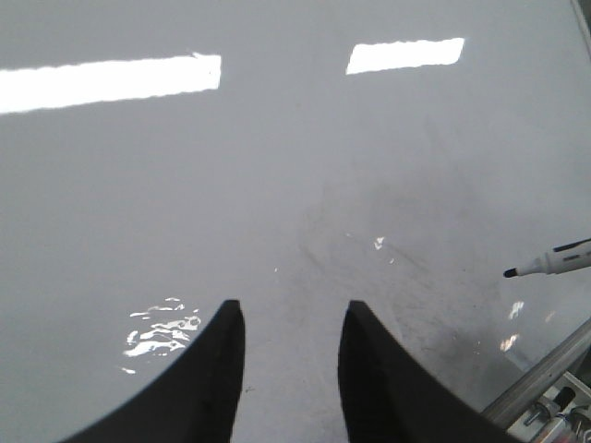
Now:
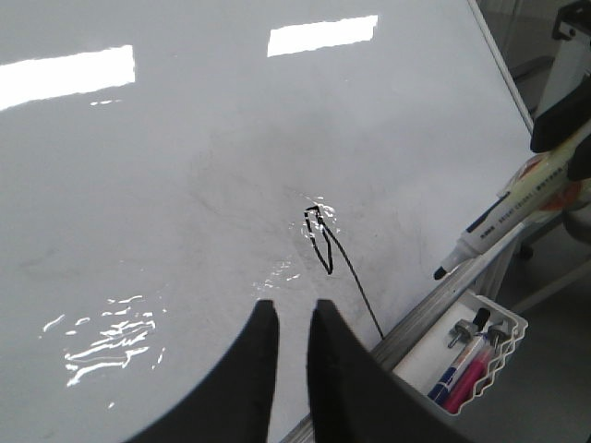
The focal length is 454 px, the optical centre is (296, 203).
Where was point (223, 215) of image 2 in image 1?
[328, 272]
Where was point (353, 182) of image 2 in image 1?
[456, 246]
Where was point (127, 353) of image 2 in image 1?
hidden
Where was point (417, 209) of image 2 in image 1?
[519, 281]
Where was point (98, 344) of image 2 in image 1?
hidden
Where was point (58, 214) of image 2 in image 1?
[182, 259]
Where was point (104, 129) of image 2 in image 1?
[231, 178]
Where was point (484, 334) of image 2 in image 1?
[565, 416]
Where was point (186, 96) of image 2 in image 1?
[306, 148]
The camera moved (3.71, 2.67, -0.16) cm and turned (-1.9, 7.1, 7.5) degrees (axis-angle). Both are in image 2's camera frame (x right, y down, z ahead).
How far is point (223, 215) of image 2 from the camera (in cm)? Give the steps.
Same point in image 1: (328, 272)
Lens distortion: small
With the camera's turn undone = (328, 272) rotated by (1.9, -7.1, -7.5) degrees = (280, 255)
Parallax in x = 280 - 223 = 57 px
Pixels from centre = 280 - 296 = -16 px
Depth = (focal length * move right - pixels from centre * move ahead) / parallax = (454 * 3.71 - (-16) * (-0.16)) / 57 = (1684.34 - 2.56) / 57 = 1681.78 / 57 = 29.5 cm
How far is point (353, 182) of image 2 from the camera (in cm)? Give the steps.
Same point in image 1: (456, 246)
Lens distortion: small
With the camera's turn undone = (456, 246) rotated by (1.9, -7.1, -7.5) degrees = (398, 213)
Parallax in x = 398 - 353 = 45 px
Pixels from centre = 398 - 296 = 102 px
Depth = (focal length * move right - pixels from centre * move ahead) / parallax = (454 * 3.71 - 102 * (-0.16)) / 45 = (1684.34 - (-16.32)) / 45 = 1700.66 / 45 = 37.8 cm
